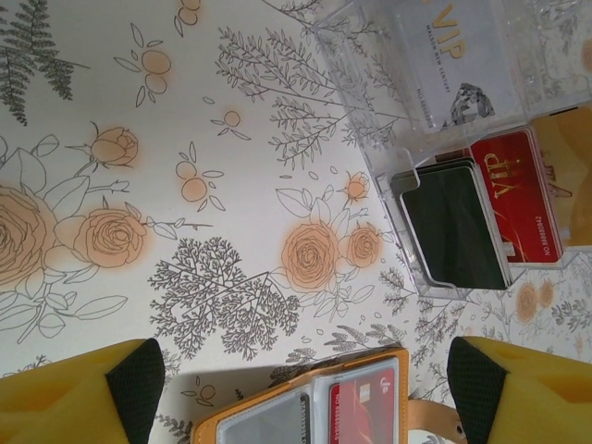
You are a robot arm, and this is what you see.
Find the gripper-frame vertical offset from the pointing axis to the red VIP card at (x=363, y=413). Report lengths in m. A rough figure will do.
down by 0.13
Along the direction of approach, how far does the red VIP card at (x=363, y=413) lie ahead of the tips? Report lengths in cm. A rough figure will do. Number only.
8
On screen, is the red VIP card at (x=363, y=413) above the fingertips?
No.
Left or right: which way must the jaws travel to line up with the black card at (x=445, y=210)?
right
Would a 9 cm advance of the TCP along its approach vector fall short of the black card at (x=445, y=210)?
Yes.
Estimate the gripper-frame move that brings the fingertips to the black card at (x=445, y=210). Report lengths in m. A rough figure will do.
right by 0.09; down by 0.02; forward by 0.14
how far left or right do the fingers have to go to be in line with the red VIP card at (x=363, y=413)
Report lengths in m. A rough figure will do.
right by 0.04
